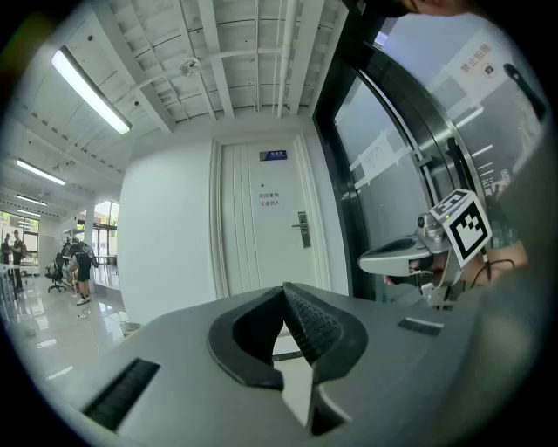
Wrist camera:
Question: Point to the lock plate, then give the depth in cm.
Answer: <302, 230>, 119.3 centimeters

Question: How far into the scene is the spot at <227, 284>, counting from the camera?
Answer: 104.0 centimeters

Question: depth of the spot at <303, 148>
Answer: 130.2 centimeters

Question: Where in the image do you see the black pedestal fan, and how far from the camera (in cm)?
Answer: No black pedestal fan in this image

